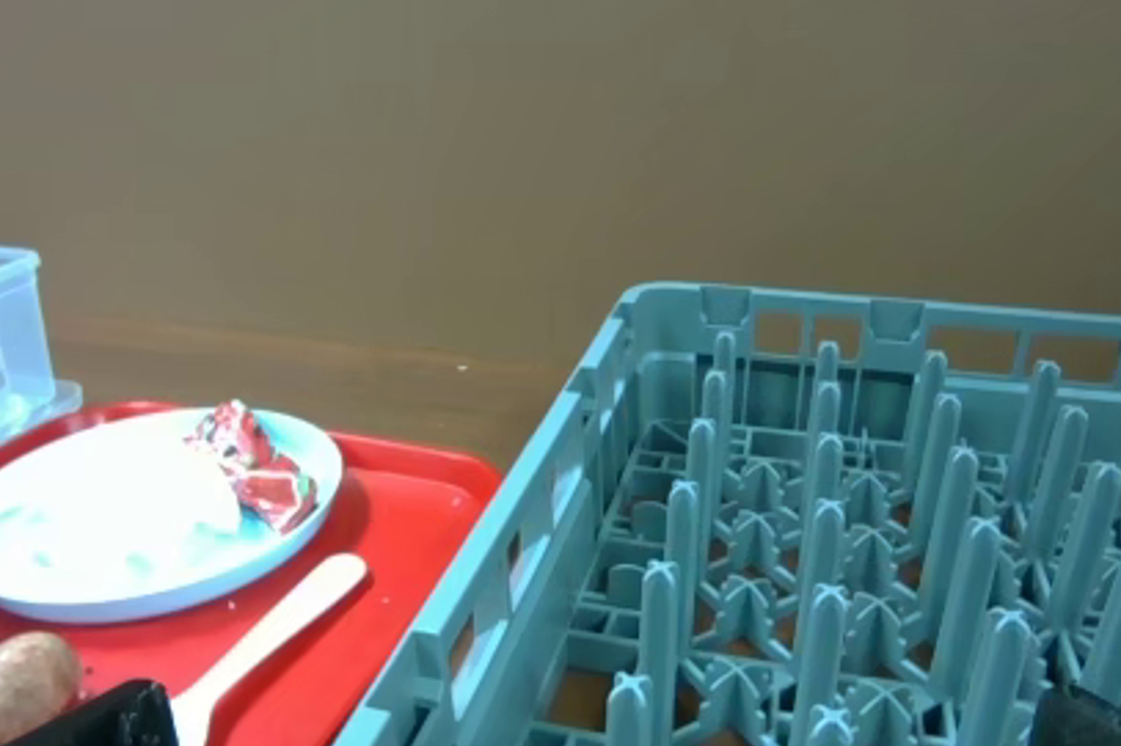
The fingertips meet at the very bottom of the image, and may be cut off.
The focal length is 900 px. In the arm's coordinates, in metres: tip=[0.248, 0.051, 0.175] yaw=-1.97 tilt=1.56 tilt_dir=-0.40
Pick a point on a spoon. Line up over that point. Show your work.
Spoon: pixel (331, 579)
Going straight down, the gripper lands: below the image
Gap right in the image ≈ -0.125 m
Gap up in the image ≈ 0.265 m
Image right, in the arm's axes = (cos(yaw), sin(yaw)) = (cos(-1.97), sin(-1.97)) = (-0.389, -0.921)
Image up, in the arm's axes = (-sin(yaw), cos(yaw)) = (0.921, -0.389)
Move = gap right · image right + gap up · image up = -0.125 · (-0.389, -0.921) + 0.265 · (0.921, -0.389) = (0.293, 0.012) m
New position = tip + move = (0.248, 0.051) + (0.293, 0.012) = (0.541, 0.063) m
Distance to move = √(0.293² + 0.012²) = 0.293 m
Lined up to begin with (within 0.02 m)? 0.293 ≥ 0.02, so no
